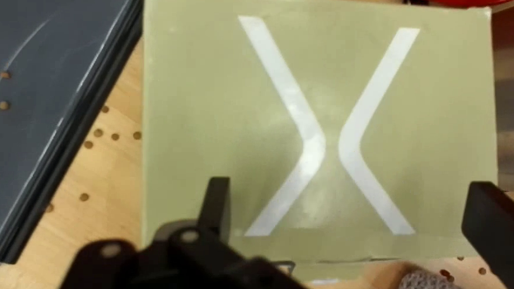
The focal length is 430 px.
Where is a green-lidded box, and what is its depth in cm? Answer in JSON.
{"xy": [321, 95], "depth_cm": 18.4}
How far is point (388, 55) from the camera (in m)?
0.192
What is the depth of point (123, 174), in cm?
32.2
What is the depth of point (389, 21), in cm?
19.3
